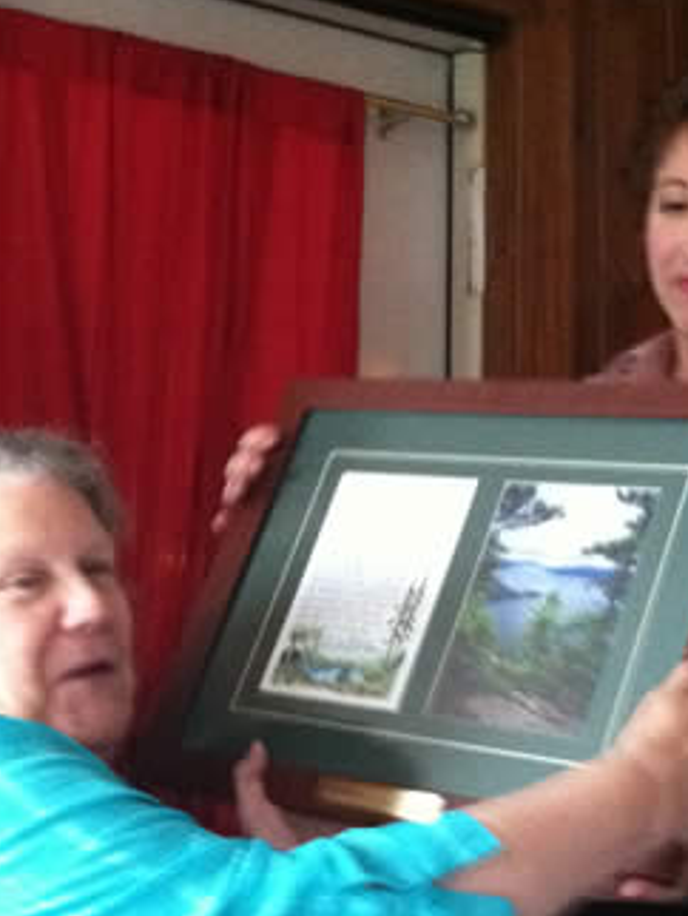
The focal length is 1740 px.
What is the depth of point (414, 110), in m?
2.797
